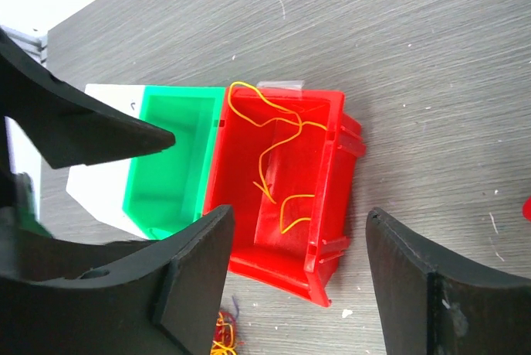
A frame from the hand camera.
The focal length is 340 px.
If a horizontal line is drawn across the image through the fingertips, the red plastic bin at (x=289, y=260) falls below it.
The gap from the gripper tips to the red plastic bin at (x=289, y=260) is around 8 inches.
